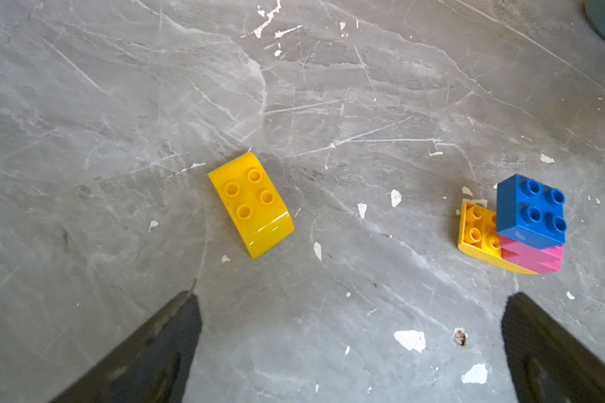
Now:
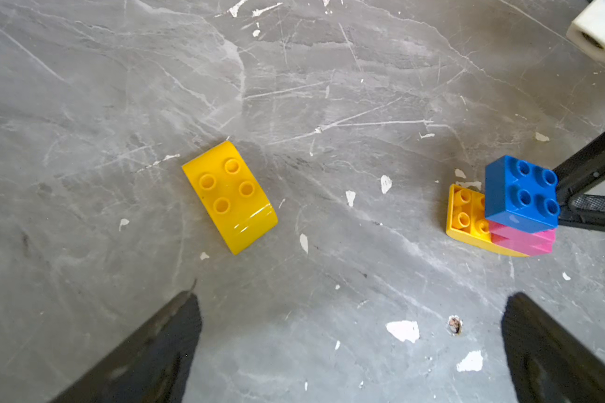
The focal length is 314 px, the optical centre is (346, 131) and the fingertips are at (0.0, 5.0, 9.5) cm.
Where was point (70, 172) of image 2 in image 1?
[106, 175]
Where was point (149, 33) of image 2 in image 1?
[181, 51]
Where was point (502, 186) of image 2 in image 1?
[513, 203]
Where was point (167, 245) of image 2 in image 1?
[191, 247]
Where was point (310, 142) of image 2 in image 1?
[325, 156]
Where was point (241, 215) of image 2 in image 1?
[261, 221]
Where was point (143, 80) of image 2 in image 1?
[174, 94]
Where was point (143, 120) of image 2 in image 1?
[174, 131]
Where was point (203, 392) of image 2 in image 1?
[220, 388]
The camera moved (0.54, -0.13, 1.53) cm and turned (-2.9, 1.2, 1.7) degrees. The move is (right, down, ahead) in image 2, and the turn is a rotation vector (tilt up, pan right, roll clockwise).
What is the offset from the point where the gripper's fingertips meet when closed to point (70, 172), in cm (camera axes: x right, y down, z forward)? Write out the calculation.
In image 1: (106, 175)
Lens distortion: small
With the camera's turn undone = (106, 175) rotated by (2.9, -1.2, -1.7) degrees = (98, 167)
Shift in x = 98 - 70 = 28 px
Pixels from centre = 98 - 346 = -248 px
Depth = (focal length * move right - pixels from centre * move ahead) / shift = (314 * 0.54 - (-248) * 1.53) / 28 = (169.56 - (-379.44)) / 28 = 549 / 28 = 19.6 cm
Right of the camera ~ -17.3 cm
Down from the camera ~ 2.4 cm
From the fingertips = (right, down, depth) - fingertips = (-17.3, 2.4, 19.6) - (0.0, 5.0, 9.5) = (-17.3, -2.6, 10.1) cm
Between the fingers? no
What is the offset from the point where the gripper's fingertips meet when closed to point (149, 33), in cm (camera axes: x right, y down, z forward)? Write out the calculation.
In image 1: (181, 51)
Lens distortion: small, but non-square pixels can throw off triangulation
Depth ~ 23.8 cm
Right of the camera ~ -15.0 cm
Down from the camera ~ -7.0 cm
From the fingertips = (right, down, depth) - fingertips = (-15.0, -7.0, 23.8) - (0.0, 5.0, 9.5) = (-15.0, -12.0, 14.3) cm
Between the fingers? no
